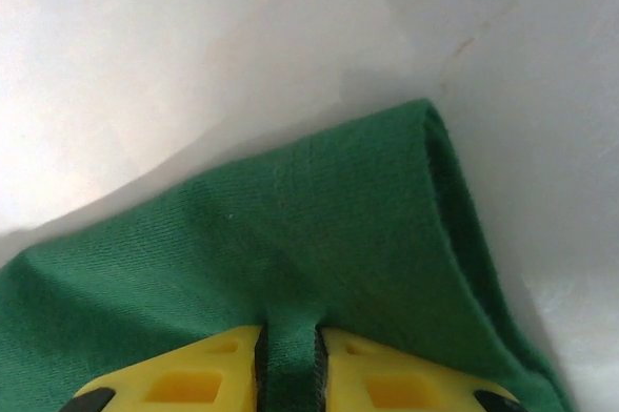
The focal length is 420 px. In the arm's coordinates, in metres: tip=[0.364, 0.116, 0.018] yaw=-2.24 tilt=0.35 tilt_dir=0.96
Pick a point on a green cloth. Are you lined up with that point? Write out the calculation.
Green cloth: at (345, 228)
Where the gripper would land: (292, 345)
Error right in the picture: about 0.011 m
Error up in the picture: about 0.037 m
Picture right, in the arm's axes = (cos(yaw), sin(yaw)) = (cos(-2.24), sin(-2.24)) = (-0.620, -0.784)
Picture up, in the arm's axes = (-sin(yaw), cos(yaw)) = (0.784, -0.620)
Move = error right * picture right + error up * picture up = 0.011 * (-0.620, -0.784) + 0.037 * (0.784, -0.620) = (0.022, -0.032) m
New position = tip + move = (0.364, 0.116) + (0.022, -0.032) = (0.386, 0.084) m
Length of the move = sqrt(0.022^2 + (-0.032)^2) = 0.039 m
Lined up (within 0.02 m)? 0.039 >= 0.02, so no
